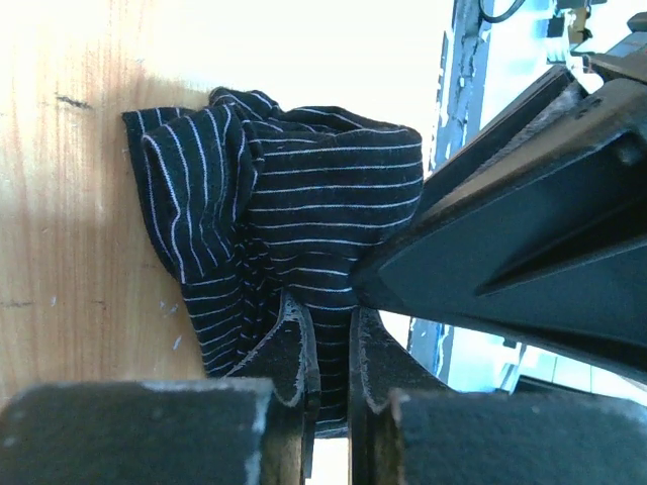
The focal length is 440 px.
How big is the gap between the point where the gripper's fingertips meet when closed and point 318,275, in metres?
0.032

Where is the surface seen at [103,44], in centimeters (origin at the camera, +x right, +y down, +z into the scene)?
(-4.9, -4.4, 10.0)

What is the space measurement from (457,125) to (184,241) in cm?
28.4

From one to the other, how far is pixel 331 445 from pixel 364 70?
7.49 inches

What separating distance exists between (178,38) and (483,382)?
0.646 m

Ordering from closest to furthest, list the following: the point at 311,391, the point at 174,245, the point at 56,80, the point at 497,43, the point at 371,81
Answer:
the point at 311,391 → the point at 56,80 → the point at 174,245 → the point at 371,81 → the point at 497,43

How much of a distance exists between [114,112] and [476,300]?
99 mm

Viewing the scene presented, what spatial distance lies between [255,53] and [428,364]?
0.300m

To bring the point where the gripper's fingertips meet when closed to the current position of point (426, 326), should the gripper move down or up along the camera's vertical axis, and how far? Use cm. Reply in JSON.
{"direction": "down", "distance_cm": 4.9}

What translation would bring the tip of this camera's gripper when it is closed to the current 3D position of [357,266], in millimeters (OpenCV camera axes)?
(5, -12, -29)

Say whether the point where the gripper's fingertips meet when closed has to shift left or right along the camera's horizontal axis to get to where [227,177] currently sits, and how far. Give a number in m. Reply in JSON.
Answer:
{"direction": "left", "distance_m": 0.030}

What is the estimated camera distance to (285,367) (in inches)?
3.25

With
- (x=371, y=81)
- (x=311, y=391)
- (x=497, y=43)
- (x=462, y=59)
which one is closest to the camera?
(x=311, y=391)

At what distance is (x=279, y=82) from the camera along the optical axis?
153 mm

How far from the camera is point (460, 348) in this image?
0.456 meters

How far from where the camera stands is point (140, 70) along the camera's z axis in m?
0.108

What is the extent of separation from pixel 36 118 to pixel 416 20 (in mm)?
216

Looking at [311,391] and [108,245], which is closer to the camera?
[311,391]

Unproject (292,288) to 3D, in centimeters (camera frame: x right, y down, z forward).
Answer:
(-0.9, 1.3, 12.4)

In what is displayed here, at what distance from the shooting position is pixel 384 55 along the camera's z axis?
0.219 m

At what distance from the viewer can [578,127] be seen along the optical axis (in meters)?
0.076

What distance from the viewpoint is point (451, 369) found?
0.439 metres

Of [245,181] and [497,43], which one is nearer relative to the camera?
[245,181]

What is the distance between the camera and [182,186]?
108mm

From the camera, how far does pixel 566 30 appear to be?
711 mm

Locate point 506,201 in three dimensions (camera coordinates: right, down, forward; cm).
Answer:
(4.1, -0.9, 9.5)

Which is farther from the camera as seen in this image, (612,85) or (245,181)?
(245,181)
